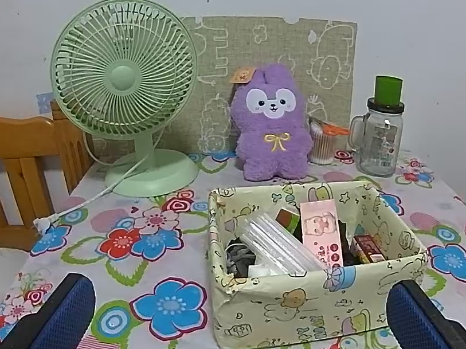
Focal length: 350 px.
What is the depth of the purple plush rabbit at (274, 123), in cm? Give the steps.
True span ≈ 12.8 cm
Edges: (238, 128), (306, 119)
Span in pixels = √((306 − 238)² + (128 − 119)²) = 69 px
Depth = focal length × true span ÷ span in pixels = 350 × 12.8 ÷ 69 = 64.9 cm
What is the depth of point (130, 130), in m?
0.517
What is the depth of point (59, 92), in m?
0.462
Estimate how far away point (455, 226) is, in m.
0.485
